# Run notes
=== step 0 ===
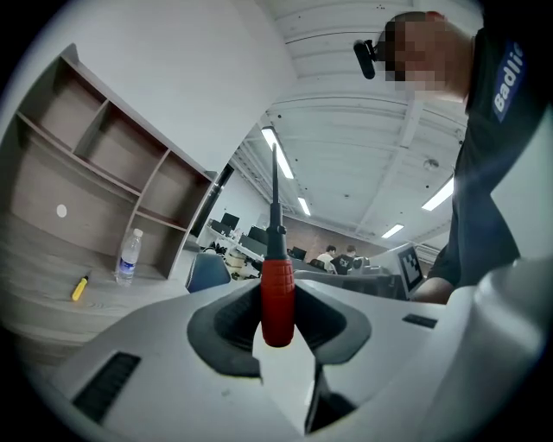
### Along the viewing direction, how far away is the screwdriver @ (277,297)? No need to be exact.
roughly 9 centimeters

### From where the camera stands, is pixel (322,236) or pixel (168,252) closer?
pixel (168,252)

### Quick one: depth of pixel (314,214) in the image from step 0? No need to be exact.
roughly 491 centimeters

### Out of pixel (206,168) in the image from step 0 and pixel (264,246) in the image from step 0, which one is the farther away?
pixel (264,246) in the image from step 0

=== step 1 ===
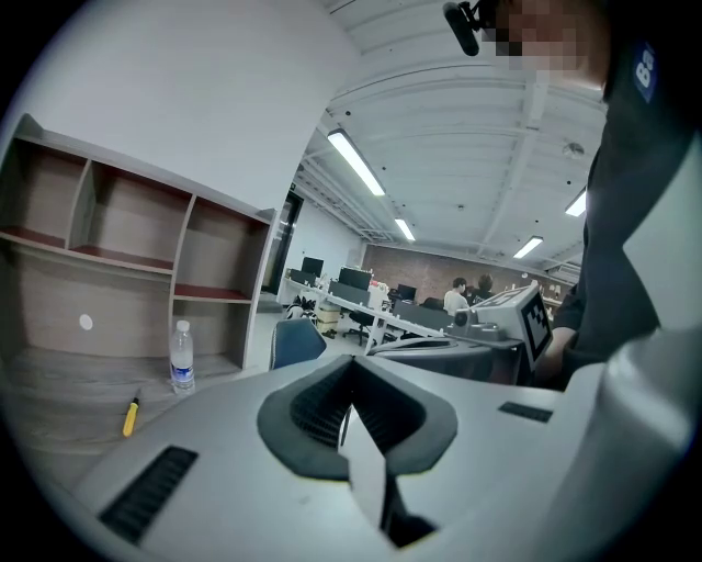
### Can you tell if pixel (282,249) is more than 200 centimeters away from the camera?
yep

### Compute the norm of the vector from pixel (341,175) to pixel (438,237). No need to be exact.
roughly 290 centimeters

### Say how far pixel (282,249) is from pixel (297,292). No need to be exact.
roughly 107 centimeters

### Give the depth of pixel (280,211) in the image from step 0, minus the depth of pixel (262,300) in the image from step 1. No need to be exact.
-313 centimeters

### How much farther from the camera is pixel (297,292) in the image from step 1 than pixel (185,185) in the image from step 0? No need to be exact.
325 centimeters

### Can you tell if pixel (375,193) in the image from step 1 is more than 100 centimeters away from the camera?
yep

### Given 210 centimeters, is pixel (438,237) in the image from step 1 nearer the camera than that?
nope

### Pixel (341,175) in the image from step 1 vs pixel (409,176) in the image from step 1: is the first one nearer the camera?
nope

